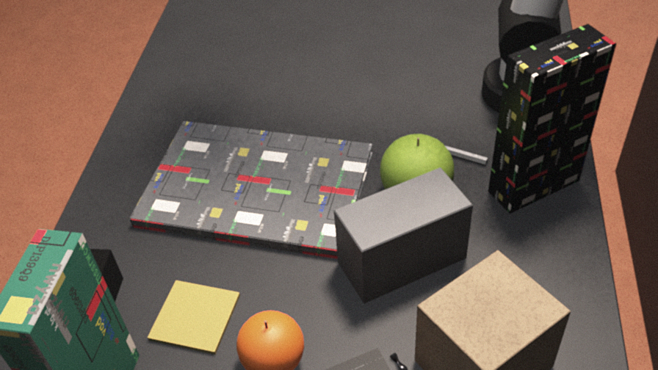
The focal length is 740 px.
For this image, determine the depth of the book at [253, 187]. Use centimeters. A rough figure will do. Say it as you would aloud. Eighty-three centimetres.
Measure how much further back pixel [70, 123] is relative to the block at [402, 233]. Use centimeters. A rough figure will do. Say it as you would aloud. One hundred twenty-three centimetres.
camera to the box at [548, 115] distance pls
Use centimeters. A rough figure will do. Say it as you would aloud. Seventy-two centimetres.
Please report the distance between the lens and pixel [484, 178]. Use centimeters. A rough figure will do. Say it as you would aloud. Eighty-four centimetres.
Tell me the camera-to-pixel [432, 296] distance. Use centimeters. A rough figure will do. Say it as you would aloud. Sixty-three centimetres.
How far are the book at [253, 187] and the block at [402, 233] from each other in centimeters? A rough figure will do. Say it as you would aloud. Twenty-two centimetres.
